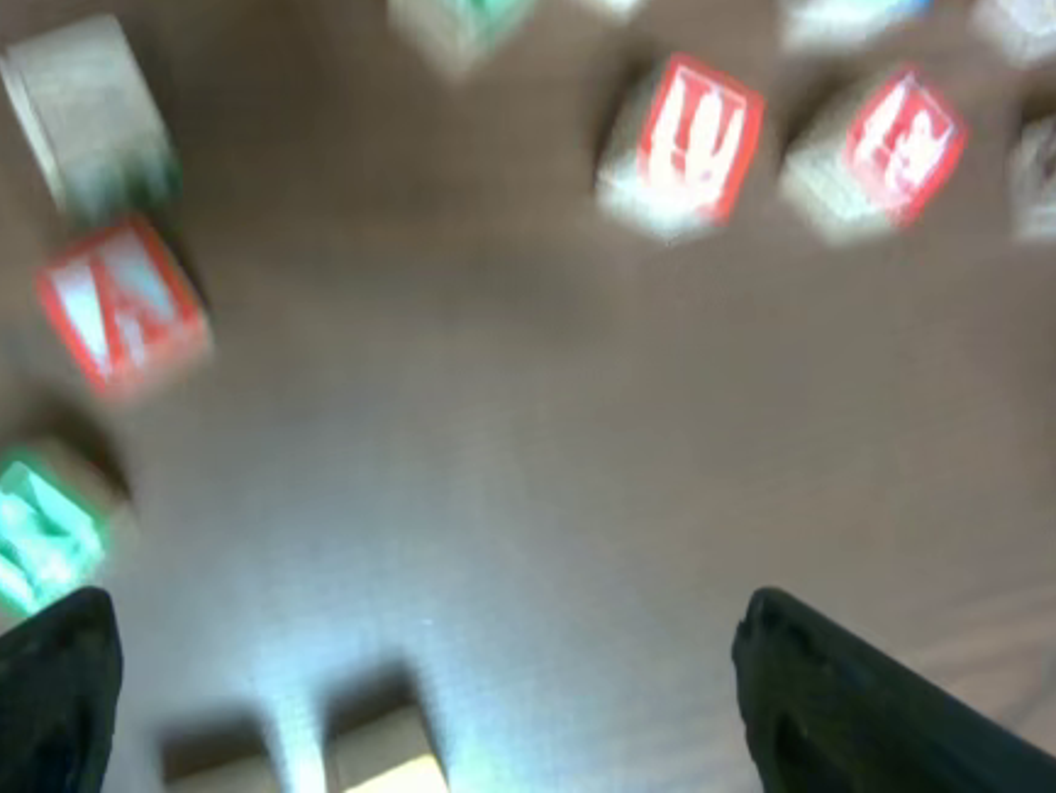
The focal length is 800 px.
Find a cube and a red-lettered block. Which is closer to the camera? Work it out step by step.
Cube: pixel (691, 120), depth ≈ 21.0 cm
Red-lettered block: pixel (128, 315), depth ≈ 18.5 cm
Depths: 18.5 < 21.0
Closer: red-lettered block
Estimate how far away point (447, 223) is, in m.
0.230
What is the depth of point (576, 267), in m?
0.236
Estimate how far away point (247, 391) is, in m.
0.219
